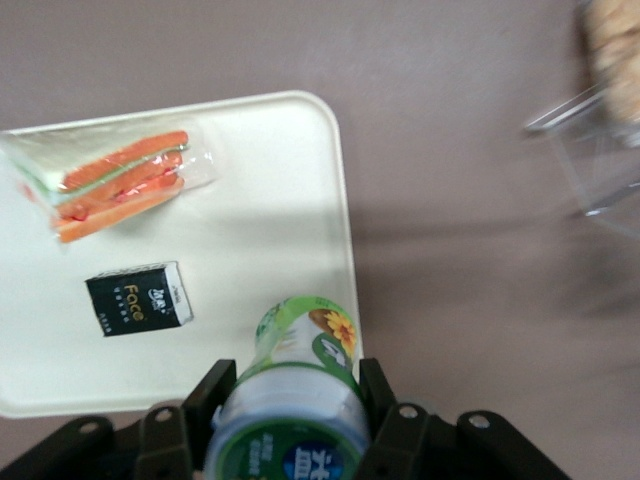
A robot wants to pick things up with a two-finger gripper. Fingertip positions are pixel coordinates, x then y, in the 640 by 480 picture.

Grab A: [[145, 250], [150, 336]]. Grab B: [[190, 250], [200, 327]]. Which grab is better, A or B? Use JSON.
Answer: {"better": "A", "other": "slips"}

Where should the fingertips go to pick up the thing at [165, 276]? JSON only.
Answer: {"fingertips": [[133, 254], [156, 333]]}

